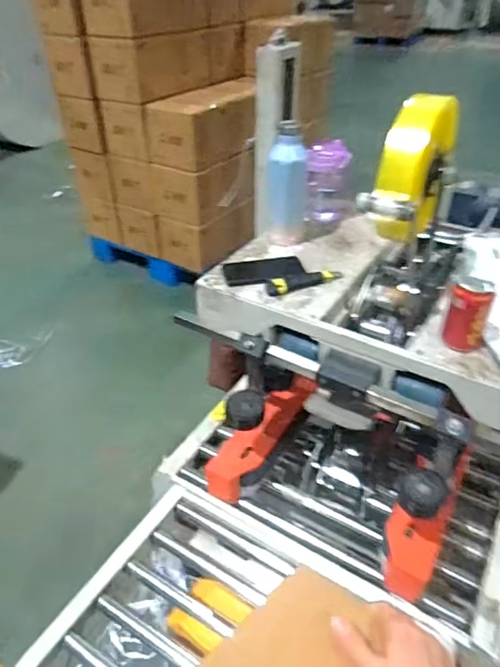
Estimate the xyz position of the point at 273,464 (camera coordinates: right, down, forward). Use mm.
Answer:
(51, 287, 1106)

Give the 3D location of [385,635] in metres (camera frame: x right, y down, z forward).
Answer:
(0.125, 0.279, 0.467)

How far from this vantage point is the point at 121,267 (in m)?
2.676

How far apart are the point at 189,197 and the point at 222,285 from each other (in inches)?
57.80

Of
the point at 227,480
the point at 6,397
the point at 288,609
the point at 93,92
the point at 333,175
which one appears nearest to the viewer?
the point at 288,609

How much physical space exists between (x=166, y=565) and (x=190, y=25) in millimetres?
2179

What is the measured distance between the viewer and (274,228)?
1086mm

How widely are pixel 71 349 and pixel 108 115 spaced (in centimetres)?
109.8

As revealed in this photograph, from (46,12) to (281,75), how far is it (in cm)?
164.0

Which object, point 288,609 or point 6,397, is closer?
point 288,609

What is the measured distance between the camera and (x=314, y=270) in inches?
39.79

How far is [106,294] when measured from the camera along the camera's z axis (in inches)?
103.27

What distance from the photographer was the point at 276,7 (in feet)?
7.998

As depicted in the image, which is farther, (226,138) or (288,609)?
(226,138)

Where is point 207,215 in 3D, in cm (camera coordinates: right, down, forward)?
(-19.6, -54.9, 235.6)

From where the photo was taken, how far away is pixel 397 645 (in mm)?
457

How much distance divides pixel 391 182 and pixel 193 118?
1.522 meters

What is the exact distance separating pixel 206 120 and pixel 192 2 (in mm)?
586

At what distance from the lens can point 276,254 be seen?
1079mm

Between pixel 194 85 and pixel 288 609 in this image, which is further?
pixel 194 85

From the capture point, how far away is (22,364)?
2.224m

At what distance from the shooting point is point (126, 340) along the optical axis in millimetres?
2519

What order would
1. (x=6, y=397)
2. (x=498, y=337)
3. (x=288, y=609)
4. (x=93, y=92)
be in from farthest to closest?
1. (x=93, y=92)
2. (x=6, y=397)
3. (x=498, y=337)
4. (x=288, y=609)
